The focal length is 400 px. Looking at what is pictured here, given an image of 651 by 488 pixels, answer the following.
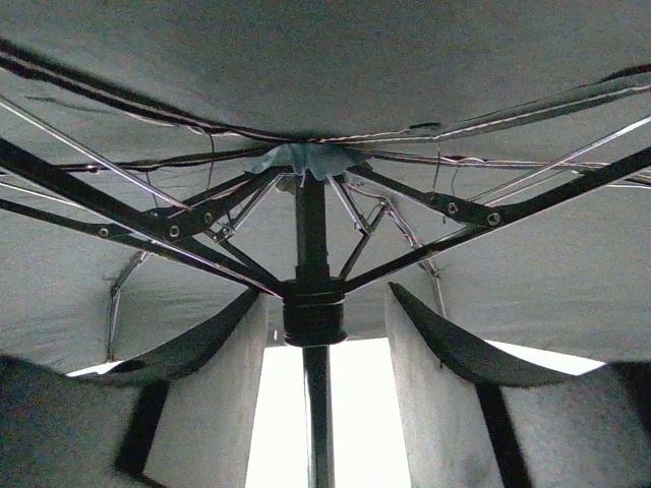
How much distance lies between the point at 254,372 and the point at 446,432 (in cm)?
6.6

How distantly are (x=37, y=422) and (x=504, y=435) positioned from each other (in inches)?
2.24

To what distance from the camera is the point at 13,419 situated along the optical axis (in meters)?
0.035

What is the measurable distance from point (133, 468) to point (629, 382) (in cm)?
6.2

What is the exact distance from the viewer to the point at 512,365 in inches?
2.90

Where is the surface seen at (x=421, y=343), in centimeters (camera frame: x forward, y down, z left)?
(9.7, 2.5, -2.3)

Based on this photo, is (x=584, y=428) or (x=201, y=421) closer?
(x=584, y=428)

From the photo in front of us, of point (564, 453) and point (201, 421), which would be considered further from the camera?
point (201, 421)

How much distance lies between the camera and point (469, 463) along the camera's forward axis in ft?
0.226

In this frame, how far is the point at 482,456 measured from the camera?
0.208 ft

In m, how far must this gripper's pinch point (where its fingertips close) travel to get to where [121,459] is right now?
0.101

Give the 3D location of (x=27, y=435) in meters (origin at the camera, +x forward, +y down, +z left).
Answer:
(0.037, 0.019, 0.028)

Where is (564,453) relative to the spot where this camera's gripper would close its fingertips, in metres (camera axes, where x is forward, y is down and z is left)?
(-0.104, 0.008, -0.029)

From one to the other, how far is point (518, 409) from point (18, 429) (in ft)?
0.178

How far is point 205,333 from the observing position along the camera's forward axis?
0.309 feet

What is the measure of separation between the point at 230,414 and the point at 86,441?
54 mm

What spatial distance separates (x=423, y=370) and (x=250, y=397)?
5.5 centimetres

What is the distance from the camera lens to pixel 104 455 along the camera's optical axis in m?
0.049

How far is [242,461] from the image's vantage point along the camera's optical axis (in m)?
0.109

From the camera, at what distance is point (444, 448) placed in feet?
0.264

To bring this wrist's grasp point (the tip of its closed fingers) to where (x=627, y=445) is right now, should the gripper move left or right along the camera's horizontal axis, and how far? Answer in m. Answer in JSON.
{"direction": "right", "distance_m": 0.029}

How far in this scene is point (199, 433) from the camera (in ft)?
0.242

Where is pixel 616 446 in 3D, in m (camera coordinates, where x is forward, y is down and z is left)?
(0.037, 0.020, -0.028)
